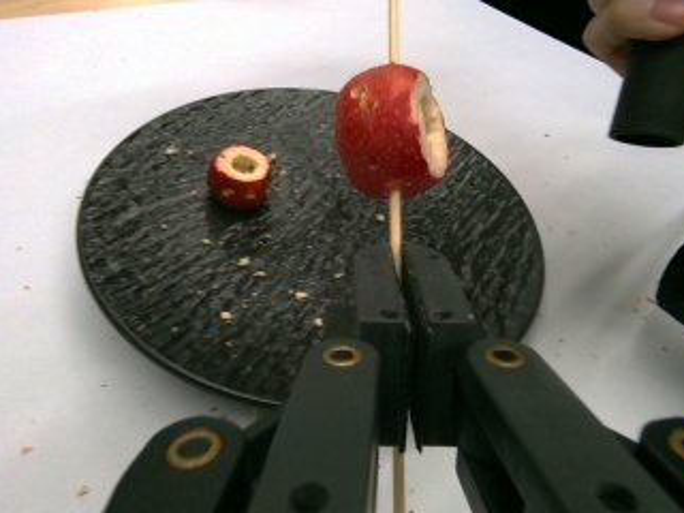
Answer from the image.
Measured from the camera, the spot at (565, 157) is 32.3 centimetres away.
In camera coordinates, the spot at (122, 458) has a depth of 15.1 centimetres.
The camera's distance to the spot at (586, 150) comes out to 33.3 centimetres.
